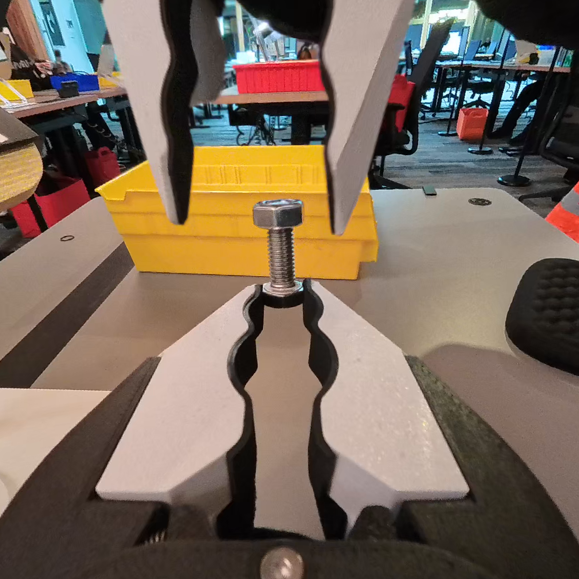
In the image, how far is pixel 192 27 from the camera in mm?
129

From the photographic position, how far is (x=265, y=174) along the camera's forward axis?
548 millimetres

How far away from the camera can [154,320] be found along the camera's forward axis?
353 millimetres

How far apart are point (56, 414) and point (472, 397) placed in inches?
12.02

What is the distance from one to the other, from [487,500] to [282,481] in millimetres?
175

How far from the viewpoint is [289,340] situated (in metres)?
0.32

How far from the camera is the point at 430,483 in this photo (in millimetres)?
61

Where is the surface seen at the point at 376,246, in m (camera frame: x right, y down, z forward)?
(0.090, -0.042, 0.377)

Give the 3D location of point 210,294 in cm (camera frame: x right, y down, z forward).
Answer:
(-8.6, 0.9, 39.1)

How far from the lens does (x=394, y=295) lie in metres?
0.38

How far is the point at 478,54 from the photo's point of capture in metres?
5.23

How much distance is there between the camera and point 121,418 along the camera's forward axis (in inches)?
2.91

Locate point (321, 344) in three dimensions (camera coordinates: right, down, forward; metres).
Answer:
(0.009, 0.016, 0.100)

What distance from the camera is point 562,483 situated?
20.2cm

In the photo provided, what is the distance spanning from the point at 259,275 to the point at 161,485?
36.1cm
